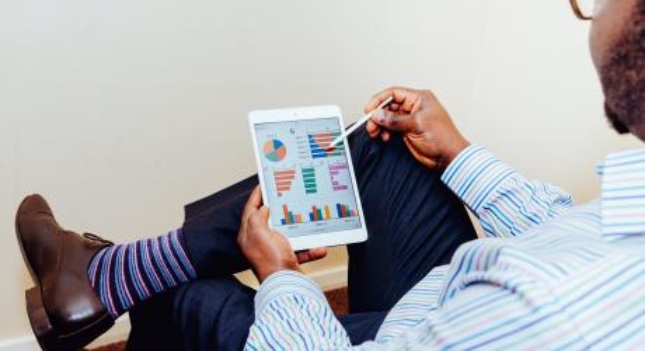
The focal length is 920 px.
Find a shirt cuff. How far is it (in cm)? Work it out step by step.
Position in the image: (476, 176)
Edge pixels: (450, 188), (502, 162)
Span in pixels = √((502 − 450)² + (188 − 162)²) = 58 px
Actual span ≈ 7.9 cm
Depth = focal length × actual span / span in pixels = 920 × 7.9 / 58 = 125.3 cm
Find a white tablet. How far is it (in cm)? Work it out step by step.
Position in the image: (307, 176)
Edge pixels: (282, 110), (334, 244)
Span in pixels = √((334 − 282)² + (244 − 110)²) = 144 px
Actual span ≈ 19.9 cm
Depth = focal length × actual span / span in pixels = 920 × 19.9 / 144 = 127.1 cm
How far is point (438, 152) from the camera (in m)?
1.29
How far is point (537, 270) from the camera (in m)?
0.83
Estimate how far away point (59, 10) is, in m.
1.30
